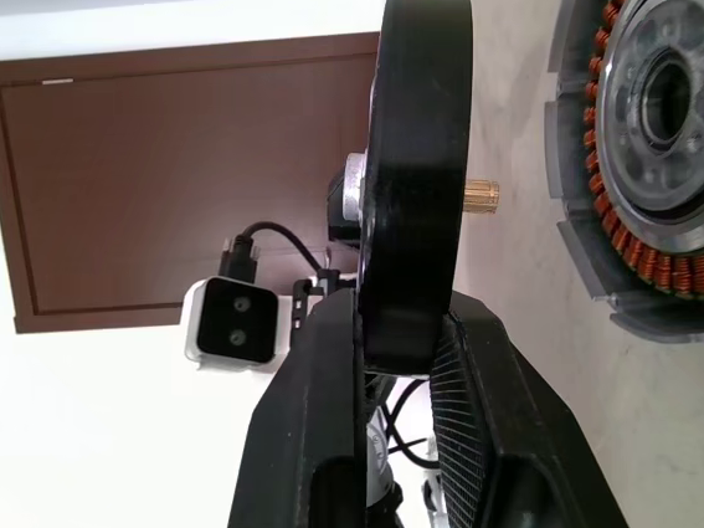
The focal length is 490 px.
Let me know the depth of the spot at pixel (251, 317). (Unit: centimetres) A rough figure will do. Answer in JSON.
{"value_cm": 25}
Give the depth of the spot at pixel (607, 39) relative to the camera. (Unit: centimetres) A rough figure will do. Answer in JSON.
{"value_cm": 16}
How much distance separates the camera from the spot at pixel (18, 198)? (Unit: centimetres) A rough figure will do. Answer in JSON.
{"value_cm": 121}
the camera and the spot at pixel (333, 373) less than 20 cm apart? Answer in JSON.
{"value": true}
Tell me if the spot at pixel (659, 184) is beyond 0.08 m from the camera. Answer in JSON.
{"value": true}
